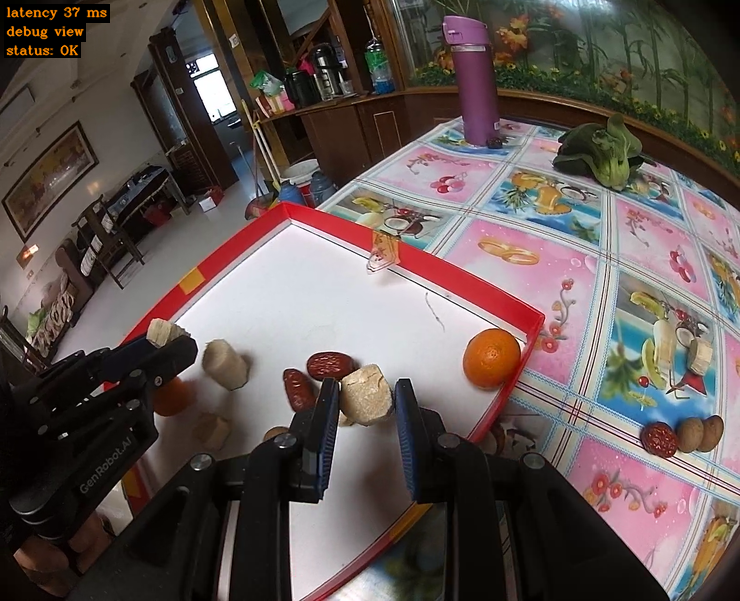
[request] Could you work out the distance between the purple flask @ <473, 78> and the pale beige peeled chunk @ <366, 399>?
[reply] 43.1 centimeters
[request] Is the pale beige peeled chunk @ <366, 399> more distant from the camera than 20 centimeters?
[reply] no
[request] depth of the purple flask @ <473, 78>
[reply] 28.0 centimeters
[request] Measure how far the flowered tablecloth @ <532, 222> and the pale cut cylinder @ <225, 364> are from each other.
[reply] 27.1 centimeters
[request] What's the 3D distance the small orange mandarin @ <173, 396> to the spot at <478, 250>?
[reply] 25.2 centimeters
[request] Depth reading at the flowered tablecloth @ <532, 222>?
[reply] 22.1 centimeters
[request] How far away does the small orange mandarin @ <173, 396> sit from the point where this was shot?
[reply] 15.3 centimeters
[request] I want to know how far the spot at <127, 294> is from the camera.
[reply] 203.1 centimeters
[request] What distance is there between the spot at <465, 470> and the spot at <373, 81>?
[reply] 148.8 centimeters
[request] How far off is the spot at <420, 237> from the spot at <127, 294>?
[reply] 295.9 centimeters
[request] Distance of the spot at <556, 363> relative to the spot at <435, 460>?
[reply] 11.6 centimeters
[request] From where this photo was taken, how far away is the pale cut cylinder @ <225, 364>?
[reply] 15.4 centimeters
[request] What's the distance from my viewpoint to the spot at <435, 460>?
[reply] 7.2 centimeters
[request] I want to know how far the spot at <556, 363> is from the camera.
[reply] 14.1 centimeters
